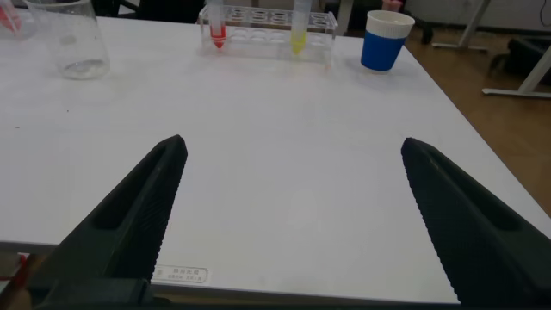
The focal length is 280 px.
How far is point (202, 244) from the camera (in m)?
0.241
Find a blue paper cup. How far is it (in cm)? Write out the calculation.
Location: (389, 26)
Edges: (364, 38), (403, 44)
Size in the image = √((403 - 364)² + (44 - 38)²) = 39 px
Actual size ≈ 6.5 cm
Distance = focal length · actual size / size in the image = 280 · 6.5 / 39 = 46.7 cm
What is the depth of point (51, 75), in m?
0.431
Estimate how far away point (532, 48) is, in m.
2.120
